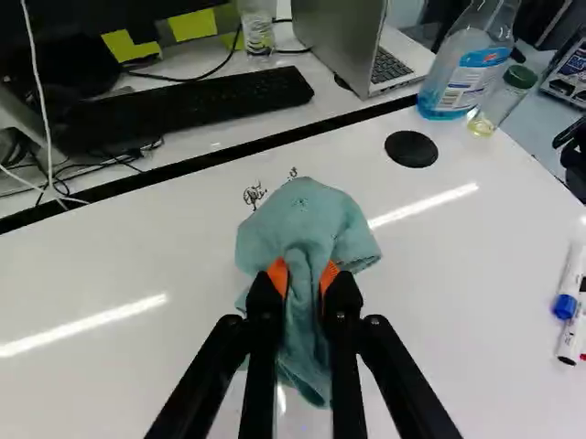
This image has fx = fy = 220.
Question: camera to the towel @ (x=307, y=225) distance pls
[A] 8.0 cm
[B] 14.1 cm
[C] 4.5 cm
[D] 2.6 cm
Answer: [B] 14.1 cm

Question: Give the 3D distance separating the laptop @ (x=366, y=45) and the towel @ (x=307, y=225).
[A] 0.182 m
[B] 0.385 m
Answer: [B] 0.385 m

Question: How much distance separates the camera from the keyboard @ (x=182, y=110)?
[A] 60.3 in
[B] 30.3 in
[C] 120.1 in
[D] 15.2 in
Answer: [D] 15.2 in

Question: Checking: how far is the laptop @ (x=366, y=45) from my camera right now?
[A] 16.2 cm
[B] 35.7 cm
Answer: [B] 35.7 cm

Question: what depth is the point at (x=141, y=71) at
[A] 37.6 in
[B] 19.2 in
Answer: [B] 19.2 in

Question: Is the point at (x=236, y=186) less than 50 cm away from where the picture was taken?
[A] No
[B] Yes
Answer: [B] Yes

